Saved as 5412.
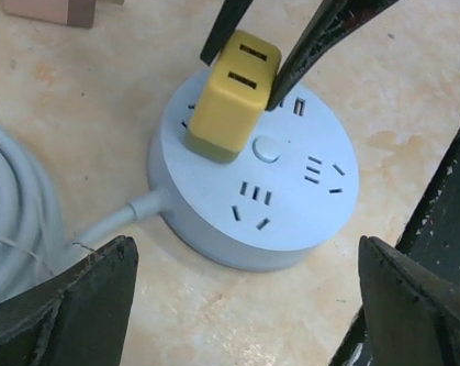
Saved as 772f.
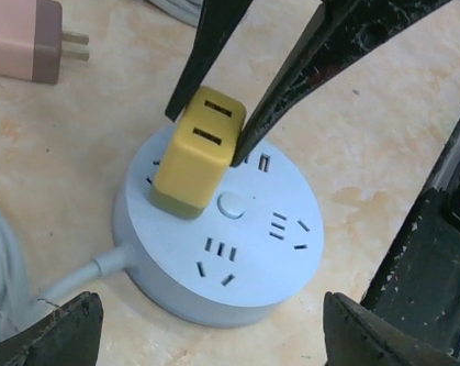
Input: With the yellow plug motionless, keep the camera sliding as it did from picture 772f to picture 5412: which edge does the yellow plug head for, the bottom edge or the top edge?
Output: The top edge
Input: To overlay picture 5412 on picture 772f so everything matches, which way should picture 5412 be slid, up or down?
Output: Down
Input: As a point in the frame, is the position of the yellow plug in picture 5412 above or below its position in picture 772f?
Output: Above
